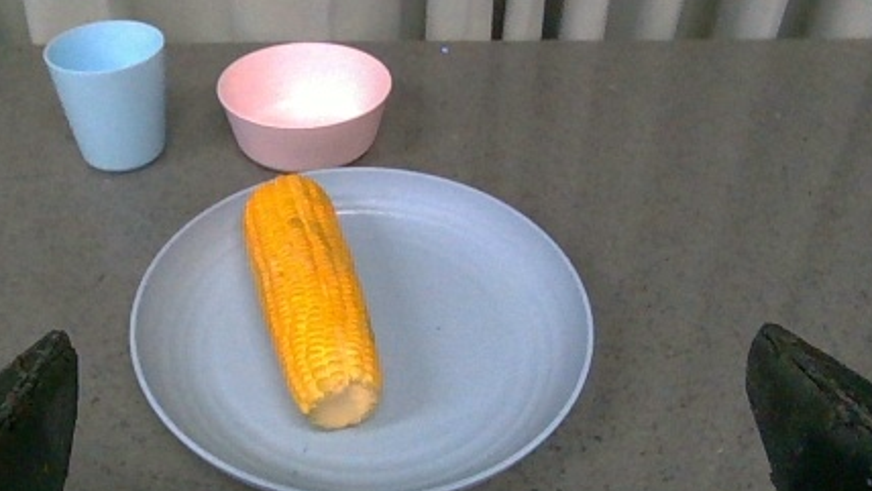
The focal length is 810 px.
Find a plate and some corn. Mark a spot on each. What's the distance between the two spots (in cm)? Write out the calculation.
Plate: pixel (473, 333), depth ≈ 40.9 cm
Corn: pixel (310, 290), depth ≈ 37.3 cm
Offset across the image ≈ 8.5 cm
Depth offset = 40.9 - 37.3 = 3.6 cm
Total distance = √(offset across the image² + depth offset²) = √(8.5² + 3.6²) = 9.2 cm
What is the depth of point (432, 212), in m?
0.472
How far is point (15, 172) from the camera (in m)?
0.544
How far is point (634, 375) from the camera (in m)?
0.392
